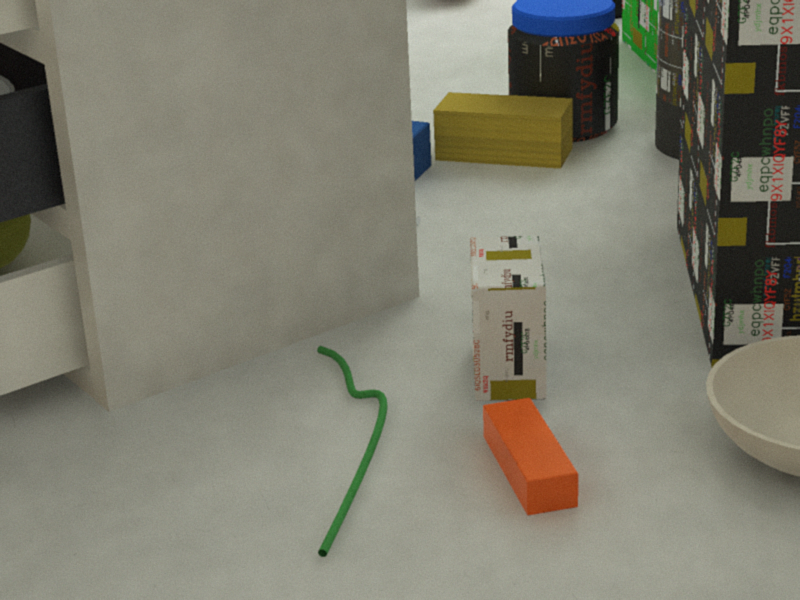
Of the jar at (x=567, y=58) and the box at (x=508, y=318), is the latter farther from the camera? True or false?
false
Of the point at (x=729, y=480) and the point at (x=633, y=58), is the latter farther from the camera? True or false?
true
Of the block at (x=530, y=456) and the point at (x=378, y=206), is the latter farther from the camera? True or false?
true
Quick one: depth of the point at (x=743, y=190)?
Estimated at 31.4 inches.
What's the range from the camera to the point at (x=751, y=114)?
The depth is 30.7 inches.
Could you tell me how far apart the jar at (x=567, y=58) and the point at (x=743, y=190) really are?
Roughly 14.1 inches in a straight line.
